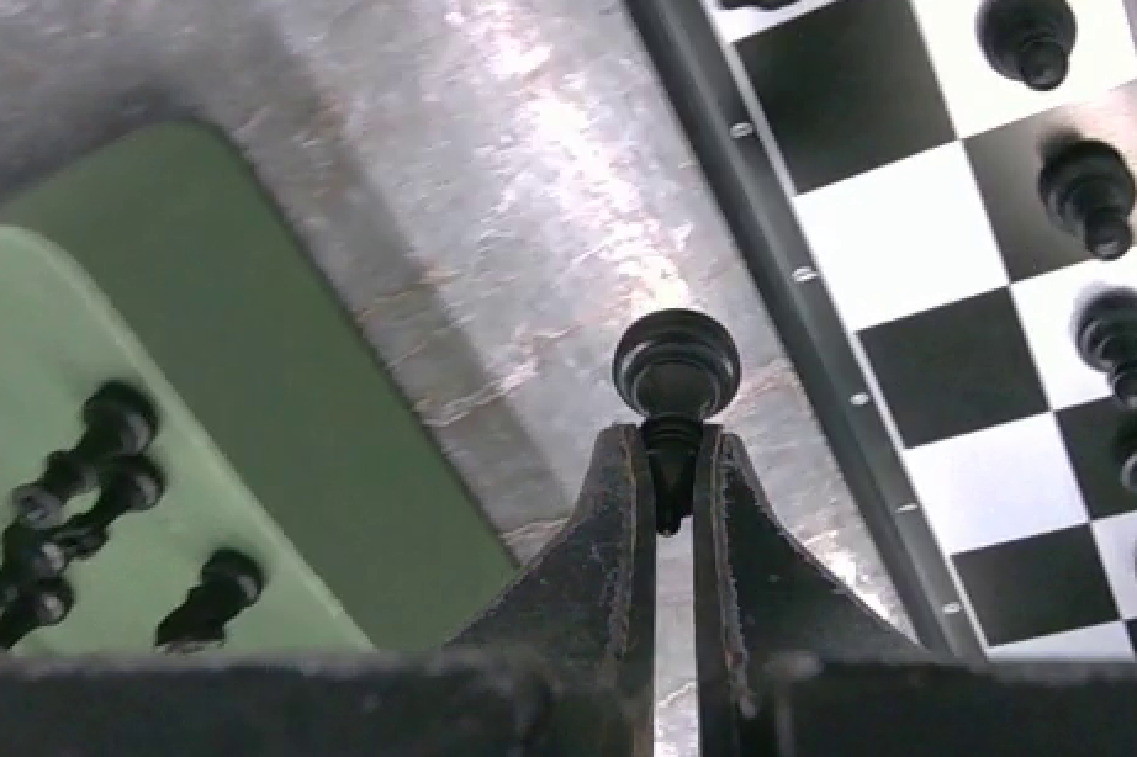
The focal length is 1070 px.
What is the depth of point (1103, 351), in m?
0.20
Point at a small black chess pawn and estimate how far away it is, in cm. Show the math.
Location: (1086, 178)
Endpoints: (1044, 200), (1133, 200)
Span in the image = 1133 − 1044 = 89 px
Real span ≈ 1.5 cm
Distance = focal length × real span ÷ span in the image = 1070 × 1.5 ÷ 89 = 18.0 cm
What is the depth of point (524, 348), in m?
0.25
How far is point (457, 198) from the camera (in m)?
0.23
